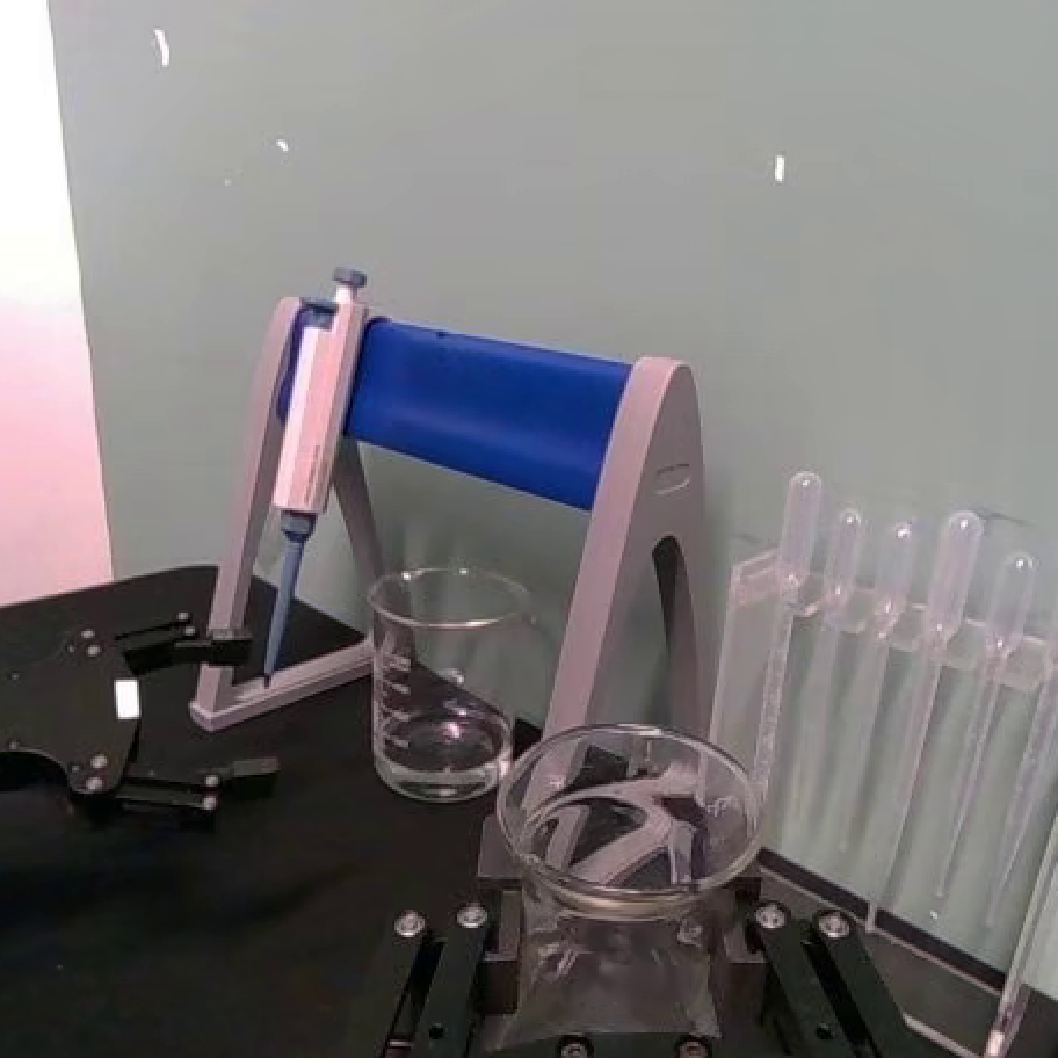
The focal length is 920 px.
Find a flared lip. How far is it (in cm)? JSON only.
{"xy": [509, 585], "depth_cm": 56.2}
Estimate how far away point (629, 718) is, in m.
0.57
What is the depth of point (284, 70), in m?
0.67
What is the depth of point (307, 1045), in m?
0.37
